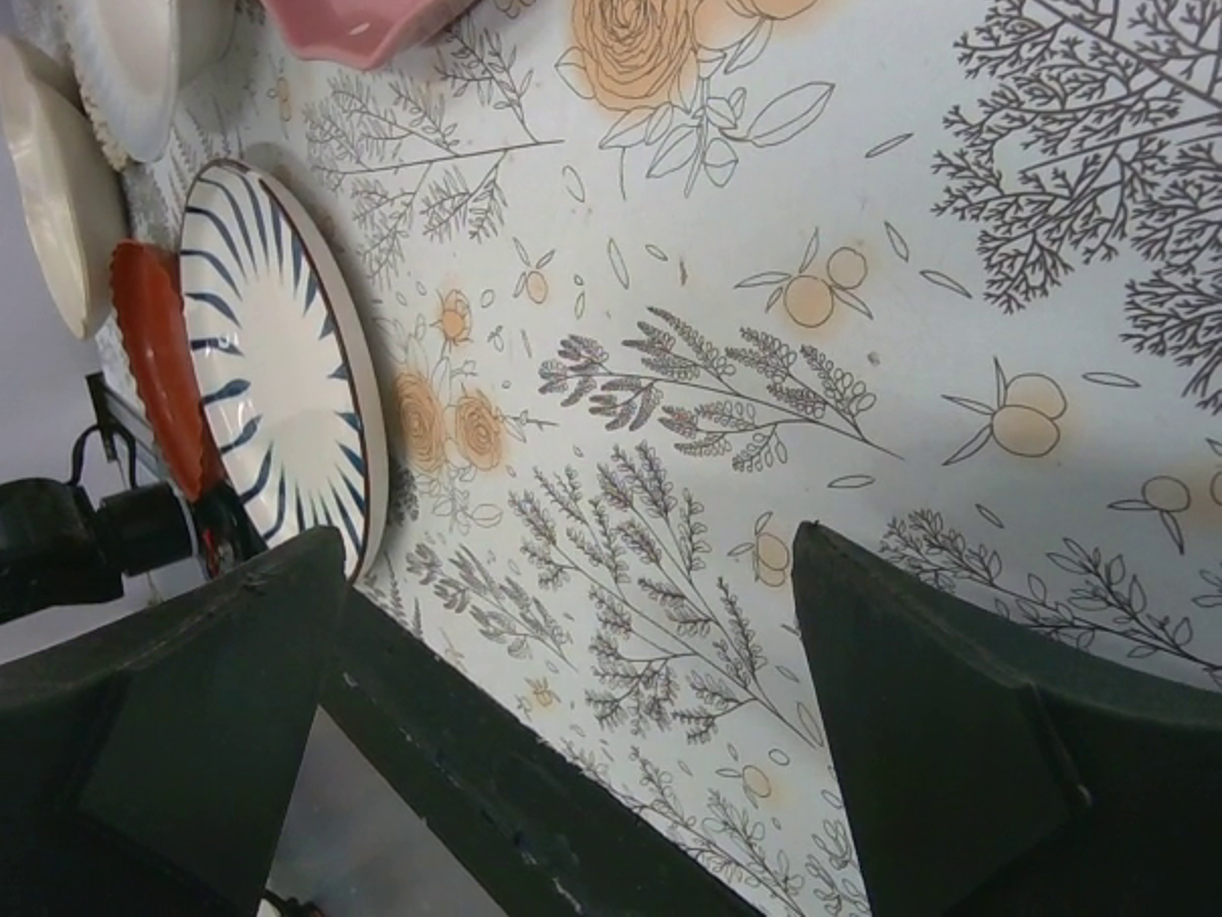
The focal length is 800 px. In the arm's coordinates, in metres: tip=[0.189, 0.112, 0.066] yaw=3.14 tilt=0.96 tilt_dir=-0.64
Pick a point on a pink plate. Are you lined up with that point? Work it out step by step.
Pink plate: pixel (346, 5)
Spot straight below the gripper: (754, 465)
Offset right in the image: about -0.155 m
Offset up in the image: about 0.111 m
Image right, in the arm's axes = (cos(yaw), sin(yaw)) = (cos(3.14), sin(3.14)) = (-1.000, 0.002)
Image up, in the arm's axes = (-sin(yaw), cos(yaw)) = (-0.002, -1.000)
Move = offset right * image right + offset up * image up = -0.155 * (-1.000, 0.002) + 0.111 * (-0.002, -1.000) = (0.155, -0.111) m
New position = tip + move = (0.189, 0.112) + (0.155, -0.111) = (0.344, 0.001) m
Length of the move = sqrt(0.155^2 + (-0.111)^2) = 0.191 m
Lined up (within 0.02 m)? 0.191 >= 0.02, so no
